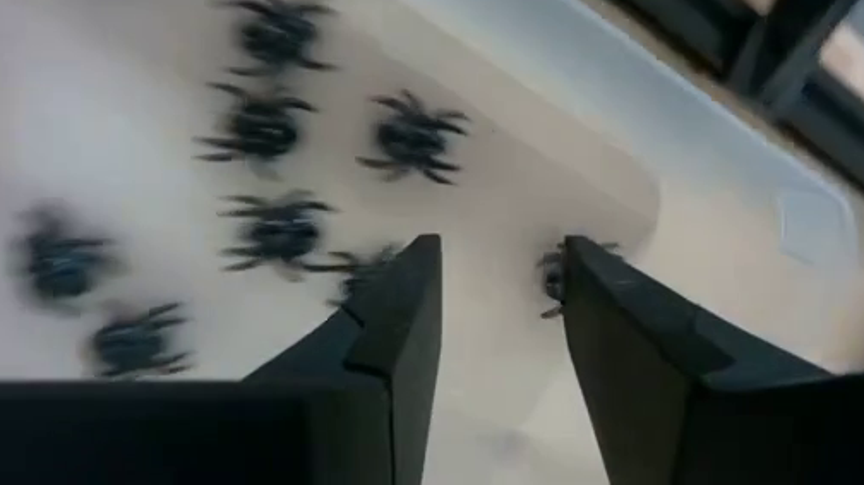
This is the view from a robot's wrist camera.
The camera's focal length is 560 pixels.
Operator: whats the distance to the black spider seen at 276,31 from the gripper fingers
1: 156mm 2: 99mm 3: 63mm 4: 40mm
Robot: 2
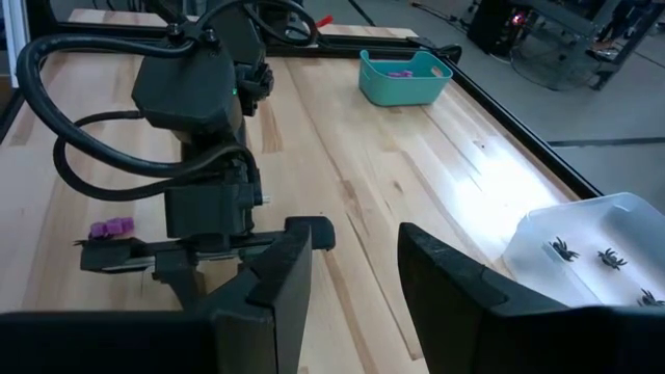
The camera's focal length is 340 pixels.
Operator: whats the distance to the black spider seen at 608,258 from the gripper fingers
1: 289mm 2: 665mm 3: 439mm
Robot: 3
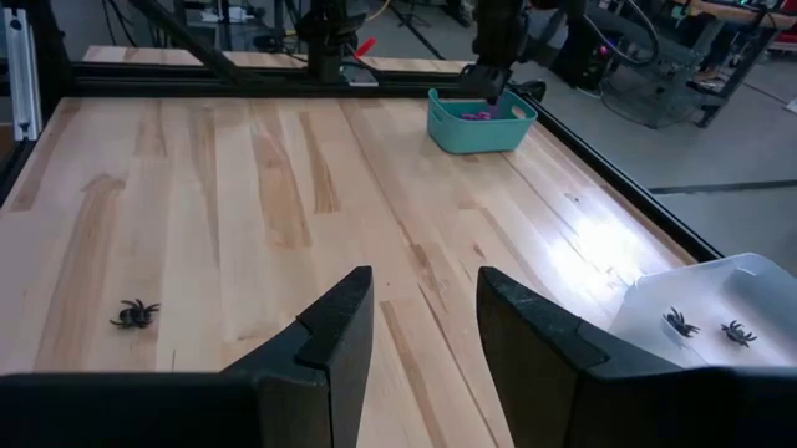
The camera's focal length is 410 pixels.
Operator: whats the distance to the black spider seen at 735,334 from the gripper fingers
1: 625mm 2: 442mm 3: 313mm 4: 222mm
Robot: 2
